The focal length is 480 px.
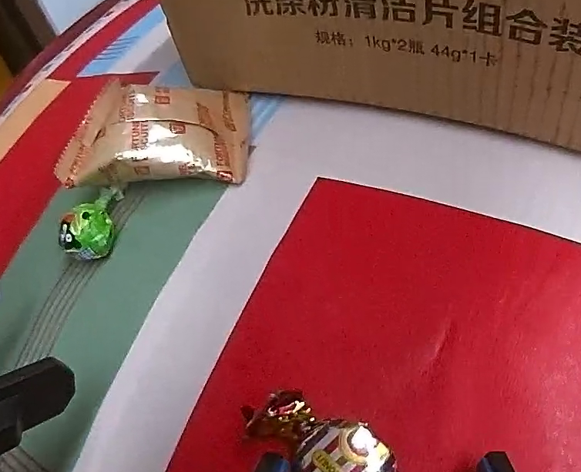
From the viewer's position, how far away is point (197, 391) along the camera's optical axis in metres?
0.15

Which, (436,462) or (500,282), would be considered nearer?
(436,462)

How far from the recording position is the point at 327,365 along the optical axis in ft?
0.47

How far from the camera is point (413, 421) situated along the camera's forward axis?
125mm

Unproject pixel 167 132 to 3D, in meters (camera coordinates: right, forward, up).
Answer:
(-0.052, 0.194, 0.045)

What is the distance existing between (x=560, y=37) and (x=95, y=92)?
0.28m

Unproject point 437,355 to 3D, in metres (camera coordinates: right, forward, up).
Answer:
(0.044, 0.135, -0.036)

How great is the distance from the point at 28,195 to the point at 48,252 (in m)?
0.06

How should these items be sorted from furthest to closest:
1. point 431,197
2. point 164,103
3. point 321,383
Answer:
point 164,103, point 431,197, point 321,383

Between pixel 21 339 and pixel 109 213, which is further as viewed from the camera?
pixel 109 213

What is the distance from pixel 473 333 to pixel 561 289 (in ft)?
0.11

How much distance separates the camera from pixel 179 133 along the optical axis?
195 mm

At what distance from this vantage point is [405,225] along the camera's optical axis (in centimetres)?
16.6

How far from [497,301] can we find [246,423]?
8.8 cm

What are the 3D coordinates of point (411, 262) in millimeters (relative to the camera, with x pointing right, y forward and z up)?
(40, 156, -9)

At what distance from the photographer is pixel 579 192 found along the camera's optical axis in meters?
0.16

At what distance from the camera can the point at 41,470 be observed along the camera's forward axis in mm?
148

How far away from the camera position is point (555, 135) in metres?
0.16

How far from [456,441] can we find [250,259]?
0.10 m

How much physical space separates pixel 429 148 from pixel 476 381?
98 millimetres

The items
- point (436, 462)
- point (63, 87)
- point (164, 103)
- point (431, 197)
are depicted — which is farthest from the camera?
point (63, 87)

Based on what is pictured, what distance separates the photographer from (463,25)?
0.15 metres
